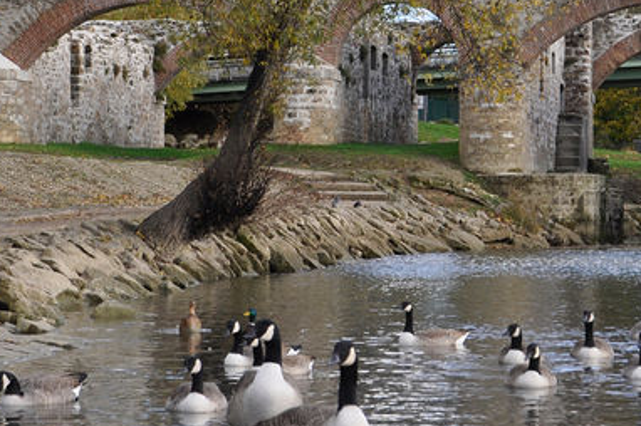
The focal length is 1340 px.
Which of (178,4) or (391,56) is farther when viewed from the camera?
(391,56)

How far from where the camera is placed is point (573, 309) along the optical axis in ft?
54.0

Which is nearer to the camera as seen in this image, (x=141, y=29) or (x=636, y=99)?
(x=141, y=29)

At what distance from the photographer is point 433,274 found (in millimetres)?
21523

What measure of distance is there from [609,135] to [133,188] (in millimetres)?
31889

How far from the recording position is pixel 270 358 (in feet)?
27.2

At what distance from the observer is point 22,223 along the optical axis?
62.7ft

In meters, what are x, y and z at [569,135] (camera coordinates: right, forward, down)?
(7.25, 38.70, -2.26)

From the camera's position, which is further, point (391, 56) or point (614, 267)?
point (391, 56)

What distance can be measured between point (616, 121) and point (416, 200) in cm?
2621

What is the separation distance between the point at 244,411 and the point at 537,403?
2653mm

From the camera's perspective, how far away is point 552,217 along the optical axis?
3151 cm

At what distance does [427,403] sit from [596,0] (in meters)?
24.7

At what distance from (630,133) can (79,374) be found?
154ft

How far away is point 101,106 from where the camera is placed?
39.7m

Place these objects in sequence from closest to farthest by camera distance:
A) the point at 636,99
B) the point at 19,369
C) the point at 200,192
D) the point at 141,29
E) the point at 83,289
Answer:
the point at 19,369, the point at 83,289, the point at 200,192, the point at 141,29, the point at 636,99

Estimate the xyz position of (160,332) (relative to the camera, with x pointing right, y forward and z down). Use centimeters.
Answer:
(-157, 1375, 118)

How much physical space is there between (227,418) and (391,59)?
3531 cm

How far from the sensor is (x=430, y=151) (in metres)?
34.9

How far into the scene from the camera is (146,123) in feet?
140

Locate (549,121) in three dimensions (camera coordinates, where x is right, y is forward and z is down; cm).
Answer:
(656, 3811, -261)

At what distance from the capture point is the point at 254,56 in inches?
703

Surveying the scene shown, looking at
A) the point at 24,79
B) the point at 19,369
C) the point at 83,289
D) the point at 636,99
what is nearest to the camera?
the point at 19,369
